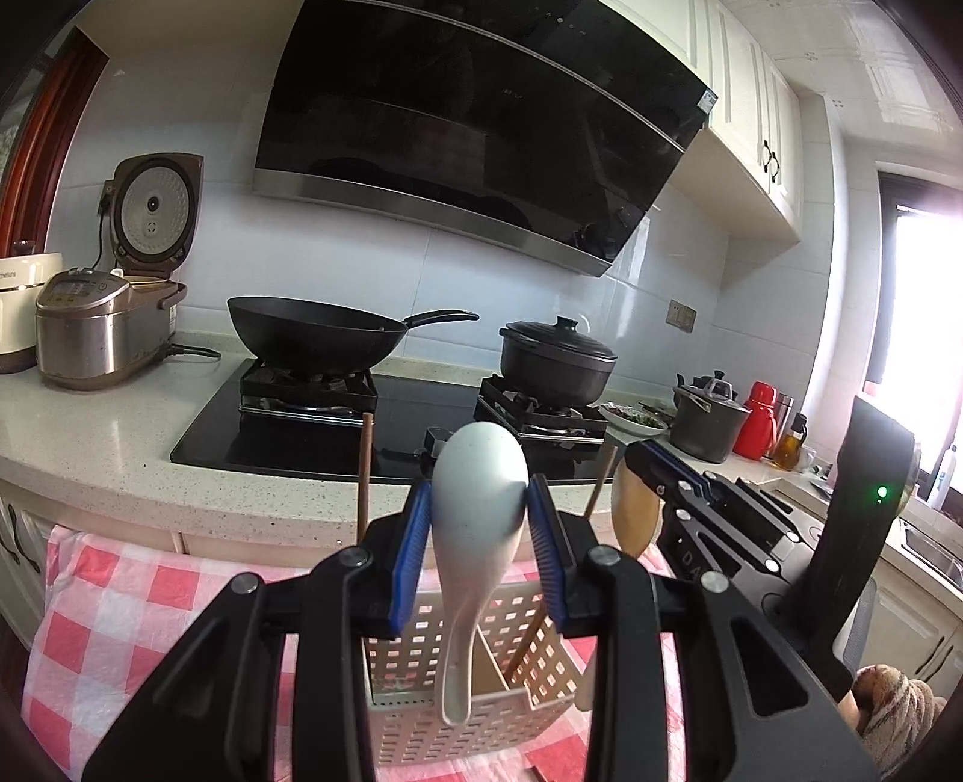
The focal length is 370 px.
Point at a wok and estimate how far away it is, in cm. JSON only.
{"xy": [306, 337], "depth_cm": 43.8}
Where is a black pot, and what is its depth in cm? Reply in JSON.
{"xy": [563, 367], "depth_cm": 64.3}
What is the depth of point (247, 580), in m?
0.066
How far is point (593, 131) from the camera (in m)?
0.623
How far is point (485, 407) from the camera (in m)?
0.782
